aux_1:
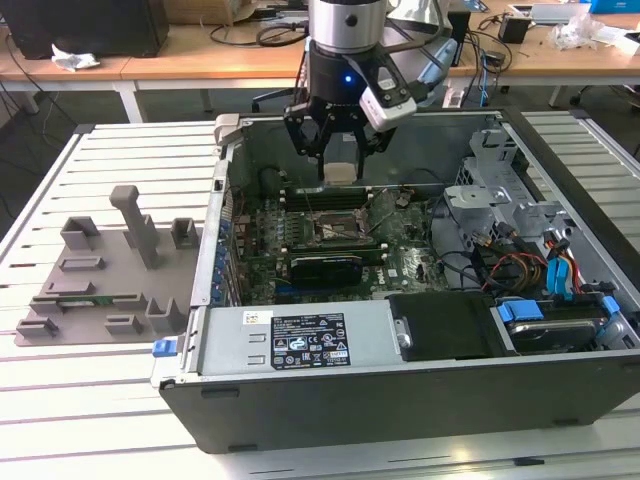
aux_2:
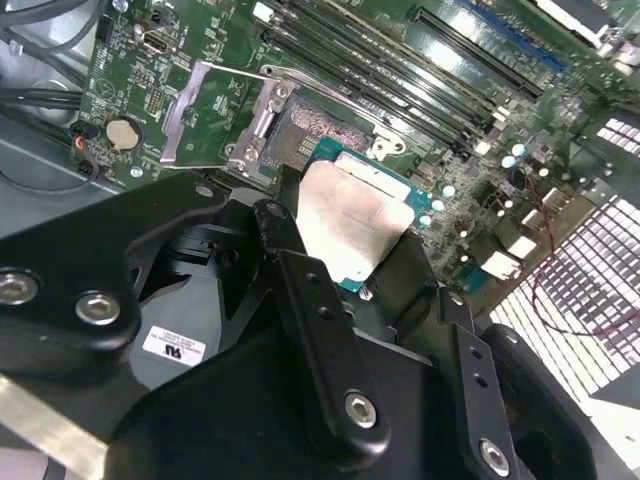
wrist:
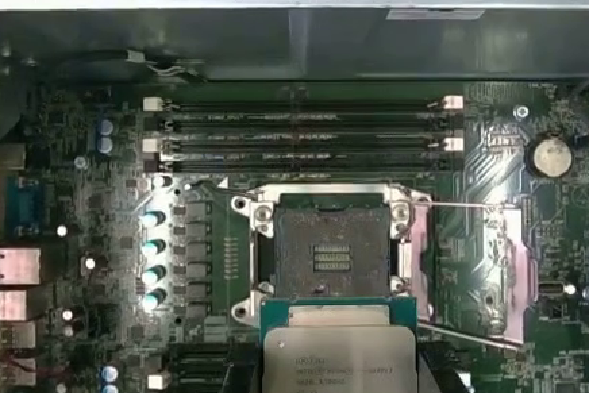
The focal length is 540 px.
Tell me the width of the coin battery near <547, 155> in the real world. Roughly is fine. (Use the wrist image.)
25 millimeters
